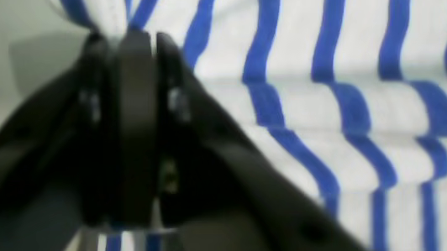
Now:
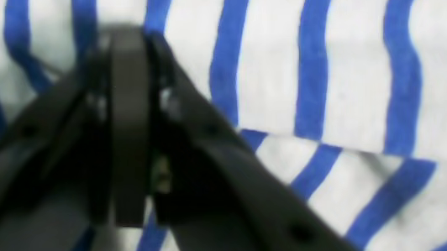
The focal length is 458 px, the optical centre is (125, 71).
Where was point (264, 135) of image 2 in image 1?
hidden
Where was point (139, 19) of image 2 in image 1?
hidden
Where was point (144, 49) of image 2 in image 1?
on the gripper
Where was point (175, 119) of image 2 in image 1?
on the gripper
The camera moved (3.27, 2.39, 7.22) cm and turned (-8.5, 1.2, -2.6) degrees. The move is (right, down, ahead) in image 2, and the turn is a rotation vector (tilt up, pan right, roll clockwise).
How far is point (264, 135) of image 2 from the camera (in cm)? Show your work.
Same point in image 1: hidden, so can't triangulate
Depth by eye ≈ 13.0 cm
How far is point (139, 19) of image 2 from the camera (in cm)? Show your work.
Same point in image 1: hidden, so can't triangulate
Depth by eye ≈ 12.5 cm
